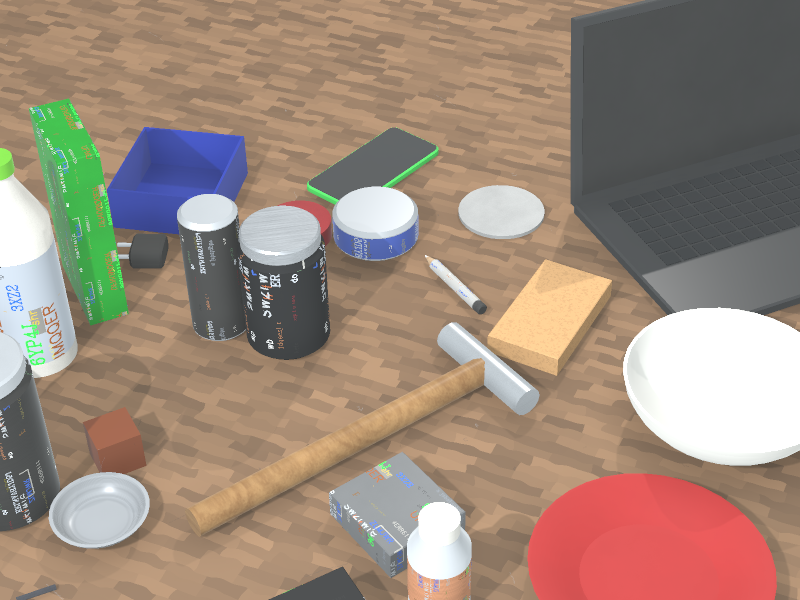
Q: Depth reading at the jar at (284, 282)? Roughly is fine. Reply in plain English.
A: 4 feet, roughly.
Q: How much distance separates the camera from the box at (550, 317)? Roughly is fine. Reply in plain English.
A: The camera is 4 feet from the box at (550, 317).
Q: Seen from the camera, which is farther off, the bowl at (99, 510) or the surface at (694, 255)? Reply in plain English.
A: the surface at (694, 255)
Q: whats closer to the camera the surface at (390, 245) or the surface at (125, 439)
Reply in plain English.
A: Closer: the surface at (125, 439)
